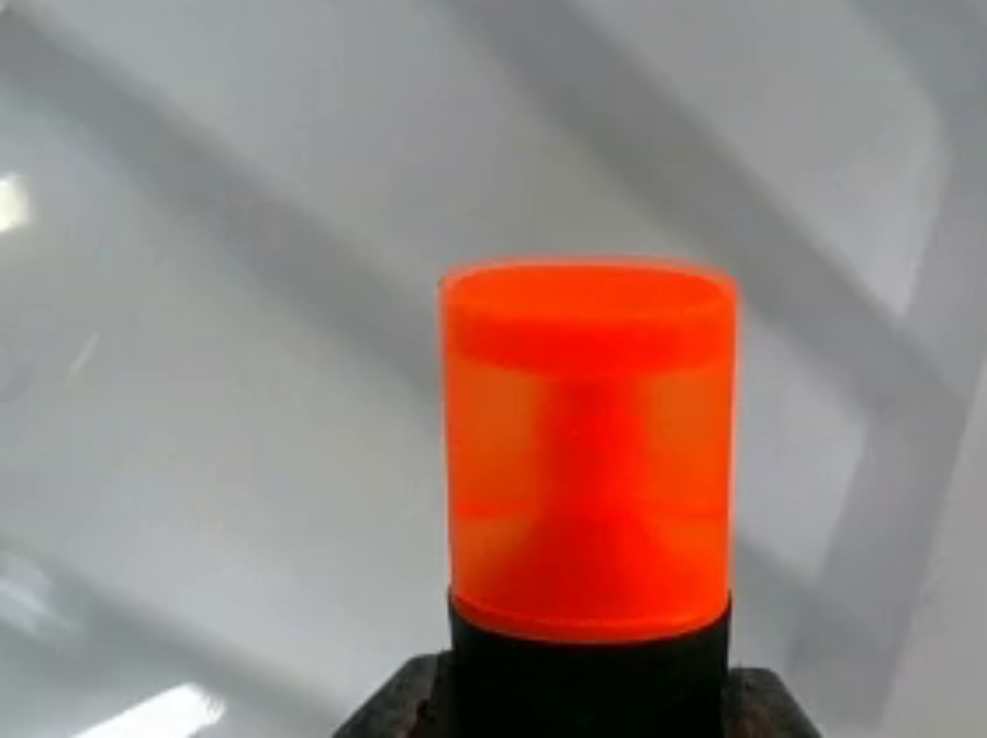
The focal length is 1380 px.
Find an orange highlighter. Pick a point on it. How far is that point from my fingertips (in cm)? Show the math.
Where the fingertips would meet: pixel (596, 696), depth ≈ 14.9 cm
Orange highlighter: pixel (589, 369), depth ≈ 11.3 cm
Ahead = object depth − fingertip depth = 11.3 − 14.9 = -3.6 cm
Right of the fingertips ≈ 0.1 cm
Down from the fingertips ≈ -3.1 cm
Straight-line distance = √(ahead² + right² + down²) = √((-3.6)² + 0.1² + (-3.1)²) = 4.8 cm
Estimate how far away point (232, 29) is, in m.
0.274
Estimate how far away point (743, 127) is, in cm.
38.0
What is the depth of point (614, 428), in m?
0.114
